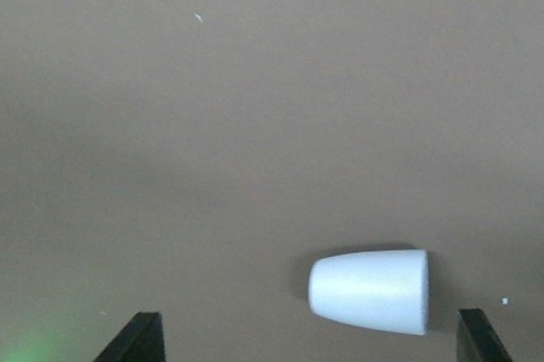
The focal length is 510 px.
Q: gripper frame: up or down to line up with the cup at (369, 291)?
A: down
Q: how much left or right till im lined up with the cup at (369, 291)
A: right: 3.3 cm
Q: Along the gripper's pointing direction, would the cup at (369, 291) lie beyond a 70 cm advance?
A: no
